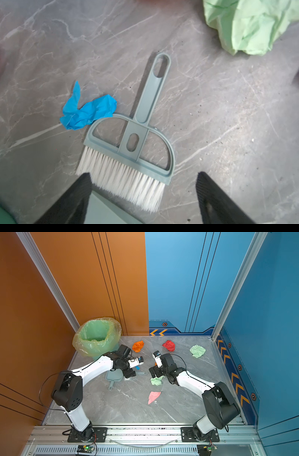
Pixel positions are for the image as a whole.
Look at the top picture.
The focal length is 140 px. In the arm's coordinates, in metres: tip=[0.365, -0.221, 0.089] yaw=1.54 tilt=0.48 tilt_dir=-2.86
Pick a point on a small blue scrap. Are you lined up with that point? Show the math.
Small blue scrap: at (86, 112)
Spot straight below the gripper: (153, 144)
Error right in the picture ~ -0.079 m
Error up in the picture ~ 0.037 m
Picture right, in the arm's axes = (cos(yaw), sin(yaw)) = (cos(1.54), sin(1.54)) = (0.031, 1.000)
Picture up, in the arm's axes = (-sin(yaw), cos(yaw)) = (-1.000, 0.031)
Move = error right * picture right + error up * picture up = -0.079 * (0.031, 1.000) + 0.037 * (-1.000, 0.031) = (-0.039, -0.078) m
New position = tip + move = (0.365, -0.221) + (-0.039, -0.078) = (0.326, -0.299) m
Length of the move = sqrt((-0.039)**2 + (-0.078)**2) = 0.087 m
Lined up (within 0.02 m)? 0.087 >= 0.02, so no
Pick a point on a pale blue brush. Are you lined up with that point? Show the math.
Pale blue brush: at (132, 142)
Spot straight below the gripper: (153, 144)
Error right in the picture ~ -0.024 m
Error up in the picture ~ 0.002 m
Picture right, in the arm's axes = (cos(yaw), sin(yaw)) = (cos(1.54), sin(1.54)) = (0.031, 1.000)
Picture up, in the arm's axes = (-sin(yaw), cos(yaw)) = (-1.000, 0.031)
Move = error right * picture right + error up * picture up = -0.024 * (0.031, 1.000) + 0.002 * (-1.000, 0.031) = (-0.003, -0.024) m
New position = tip + move = (0.365, -0.221) + (-0.003, -0.024) = (0.362, -0.245) m
Length of the move = sqrt((-0.003)**2 + (-0.024)**2) = 0.024 m
Lined up (within 0.02 m)? 0.024 >= 0.02, so no
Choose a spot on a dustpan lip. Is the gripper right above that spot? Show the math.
Dustpan lip: at (108, 215)
Spot straight below the gripper: (153, 144)
Error right in the picture ~ -0.054 m
Error up in the picture ~ -0.080 m
Picture right, in the arm's axes = (cos(yaw), sin(yaw)) = (cos(1.54), sin(1.54)) = (0.031, 1.000)
Picture up, in the arm's axes = (-sin(yaw), cos(yaw)) = (-1.000, 0.031)
Move = error right * picture right + error up * picture up = -0.054 * (0.031, 1.000) + (-0.080) * (-1.000, 0.031) = (0.078, -0.056) m
New position = tip + move = (0.365, -0.221) + (0.078, -0.056) = (0.443, -0.277) m
Length of the move = sqrt(0.078**2 + (-0.056)**2) = 0.096 m
Lined up (within 0.02 m)? 0.096 >= 0.02, so no
